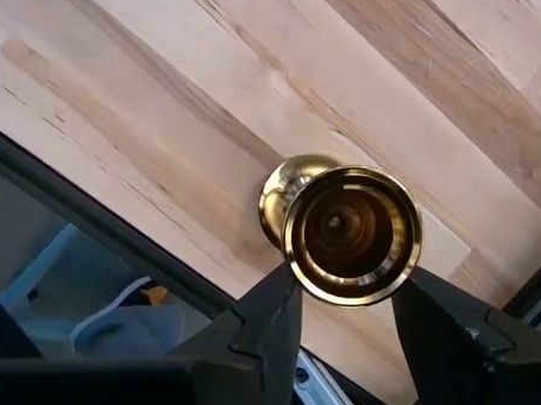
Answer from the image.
The point at x=338, y=349 appears at a camera distance of 27.3 cm.
Relative to the camera, the point at x=272, y=83 sits at a depth of 23.8 cm.
Between the point at x=388, y=361 and the point at x=195, y=24, the greater distance from the camera belongs to the point at x=388, y=361.
The distance from the camera to the point at x=10, y=130 is 24.8 cm.
From the lens, the point at x=425, y=388 is about 7.9 cm away.
distance from the point at x=195, y=24 to the point at x=272, y=83 is roughly 5.6 cm
The distance from the camera to the point at x=182, y=250 is 26.1 cm.
